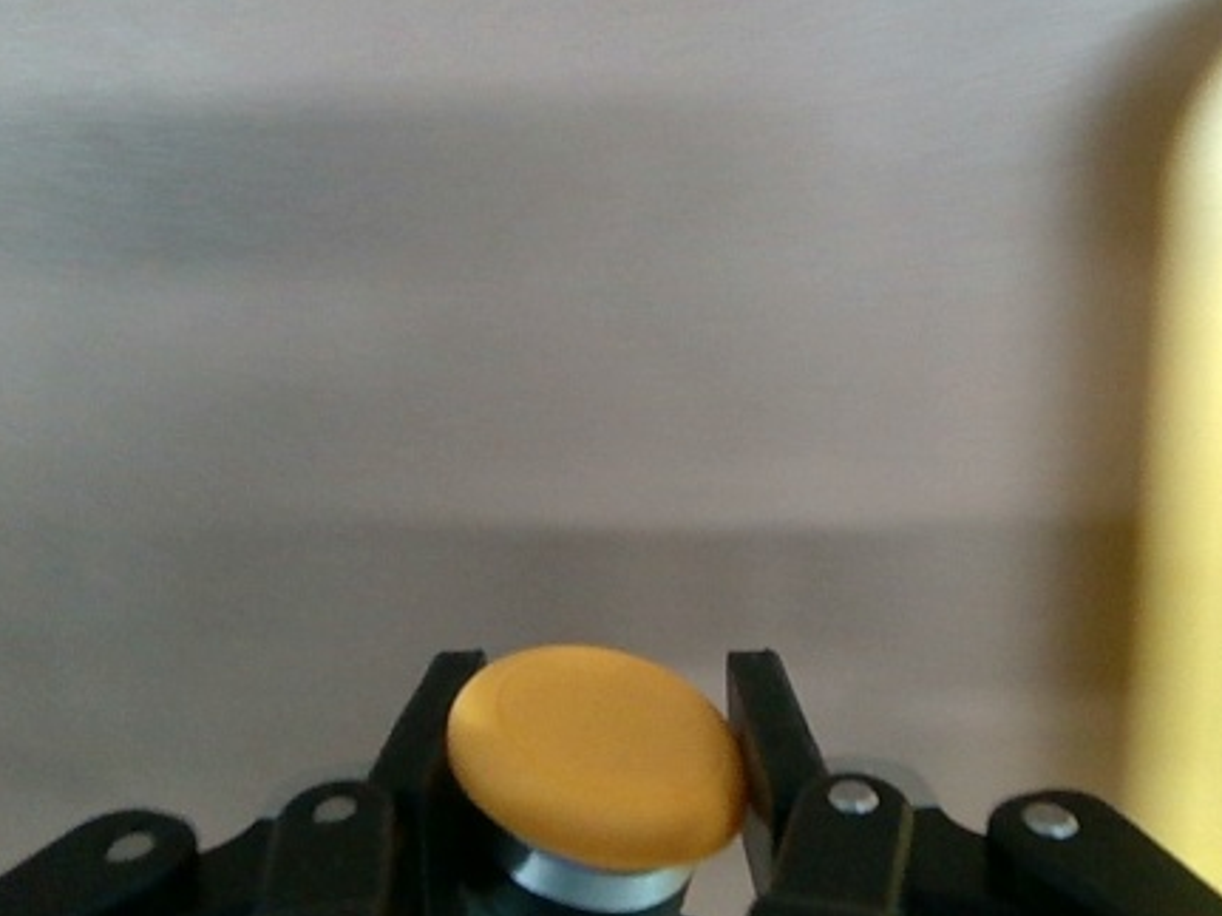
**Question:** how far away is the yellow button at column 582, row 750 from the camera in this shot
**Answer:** 126 mm.

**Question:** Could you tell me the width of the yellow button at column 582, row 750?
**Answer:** 34 mm.

